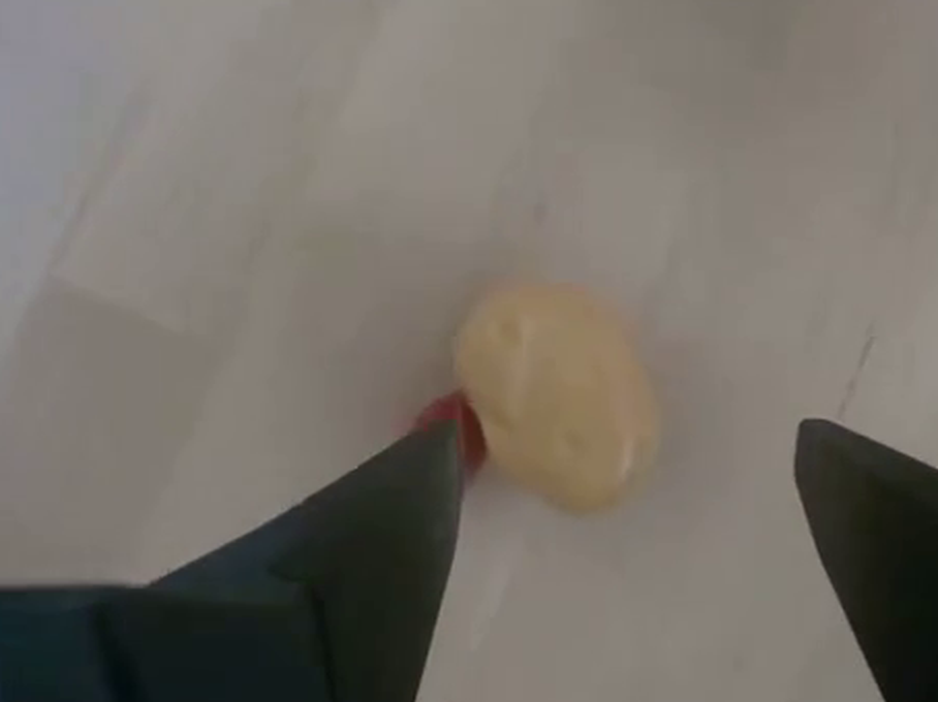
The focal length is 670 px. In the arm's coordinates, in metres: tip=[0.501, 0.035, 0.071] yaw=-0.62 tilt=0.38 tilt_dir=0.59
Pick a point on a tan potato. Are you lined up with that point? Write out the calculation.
Tan potato: at (552, 376)
Going straight down, the gripper lands at: (575, 422)
Offset right in the image: about -0.005 m
Offset up in the image: about 0.011 m
Image right, in the arm's axes = (cos(yaw), sin(yaw)) = (cos(-0.62), sin(-0.62)) = (0.814, -0.581)
Image up, in the arm's axes = (-sin(yaw), cos(yaw)) = (0.581, 0.814)
Move = offset right * image right + offset up * image up = -0.005 * (0.814, -0.581) + 0.011 * (0.581, 0.814) = (0.002, 0.012) m
Target = tip + move = (0.501, 0.035) + (0.002, 0.012) = (0.503, 0.047) m
Length of the move = sqrt(0.002^2 + 0.012^2) = 0.012 m
Lined up (within 0.02 m)? 0.012 < 0.02, so yes
